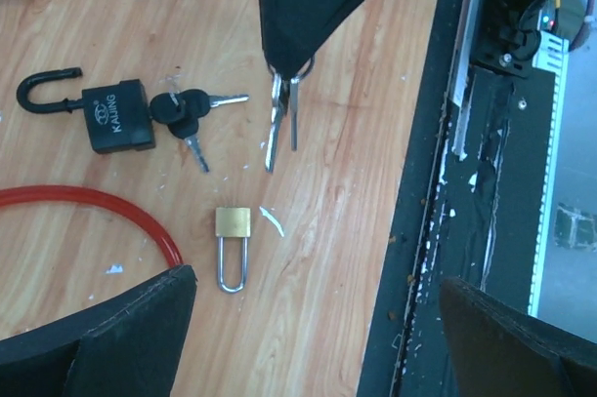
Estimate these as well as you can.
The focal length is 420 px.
Sideways direction for the black KAIJING padlock @ (x=112, y=104) to reach alignment with the gripper, in image terms: right.
As seen in the photo, from the small key @ (x=184, y=127) the gripper is off to the right.
